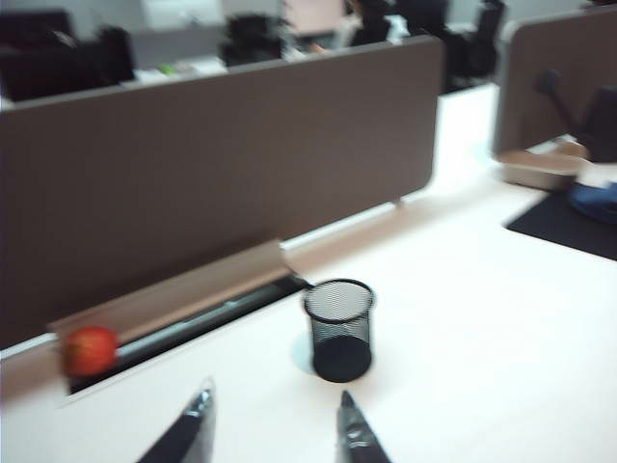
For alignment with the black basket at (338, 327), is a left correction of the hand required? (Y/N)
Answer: N
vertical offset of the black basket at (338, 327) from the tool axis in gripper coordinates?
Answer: 0.261 m down
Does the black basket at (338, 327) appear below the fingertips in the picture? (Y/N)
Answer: N
